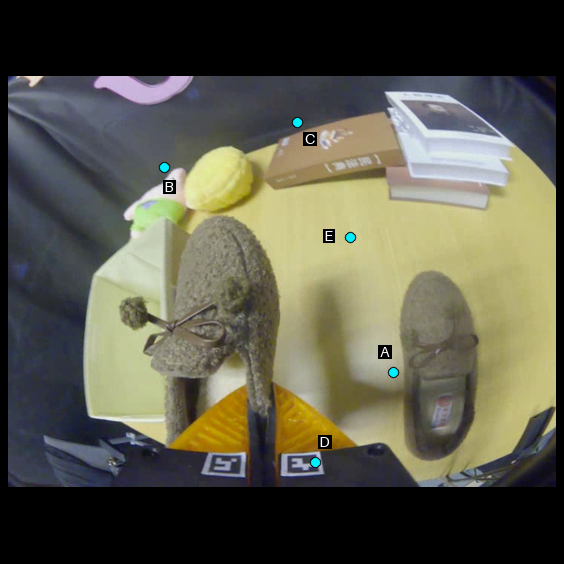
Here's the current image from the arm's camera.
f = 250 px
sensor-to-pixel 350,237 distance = 0.37 meters
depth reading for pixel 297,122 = 0.64 meters
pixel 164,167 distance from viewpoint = 0.81 meters
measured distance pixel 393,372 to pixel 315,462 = 0.24 meters
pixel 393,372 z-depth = 0.26 meters
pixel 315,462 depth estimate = 0.06 meters
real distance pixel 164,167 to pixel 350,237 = 0.85 meters
